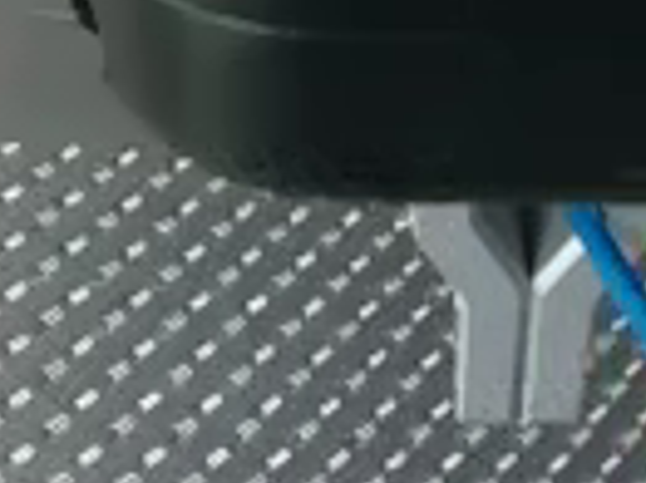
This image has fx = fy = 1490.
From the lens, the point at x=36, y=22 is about 55.7 cm away.
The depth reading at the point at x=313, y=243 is 53.2 cm.
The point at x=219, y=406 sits 48.2 cm from the camera.
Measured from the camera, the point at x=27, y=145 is 52.3 cm away.
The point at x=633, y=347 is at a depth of 54.4 cm.
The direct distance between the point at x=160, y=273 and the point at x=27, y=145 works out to 6.5 cm.
